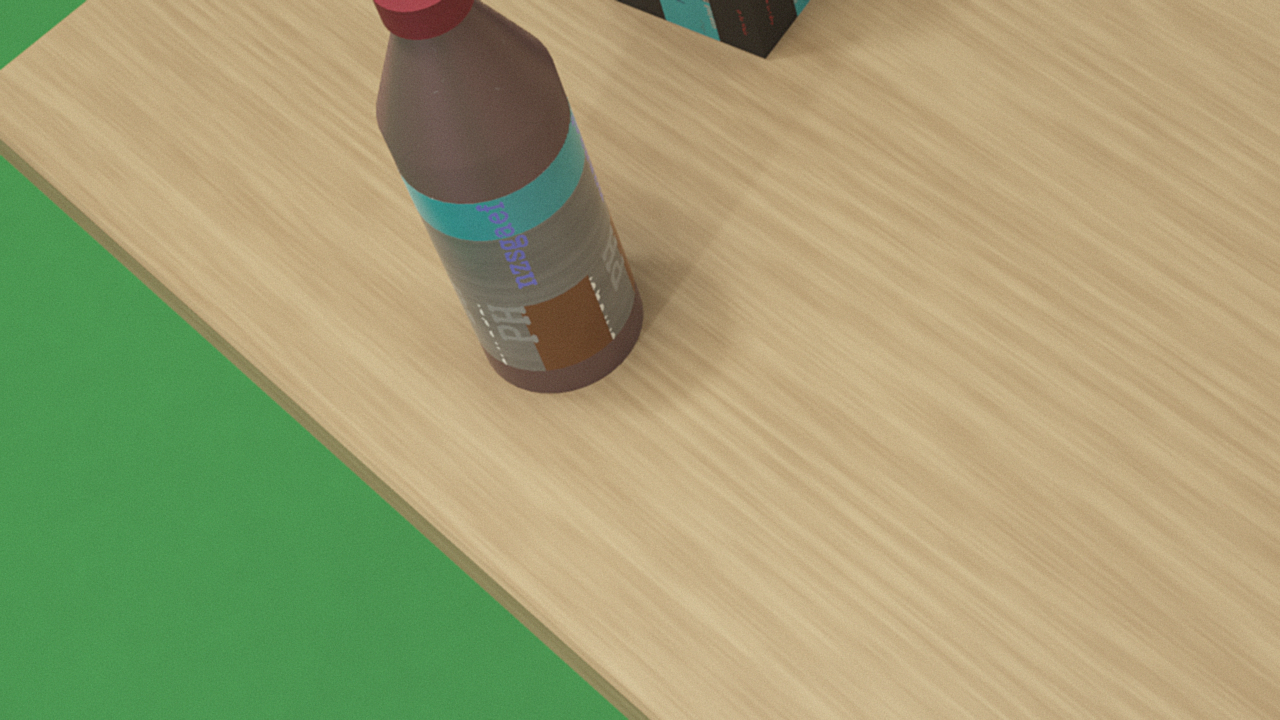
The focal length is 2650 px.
Of the spot at pixel (x=102, y=684) and the bottle seen at (x=506, y=192), the more remote from the camera is the spot at pixel (x=102, y=684).
From where the picture was taken, the spot at pixel (x=158, y=324) is about 2206 millimetres away.
The spot at pixel (x=356, y=39) is at a depth of 1044 millimetres.
Between the spot at pixel (x=709, y=27) and the spot at pixel (x=541, y=96), the one more in the foreground is the spot at pixel (x=541, y=96).
As far as I can tell, the spot at pixel (x=425, y=245) is 979 millimetres from the camera.
In this image, the depth of the spot at pixel (x=594, y=367) is roughly 922 millimetres.
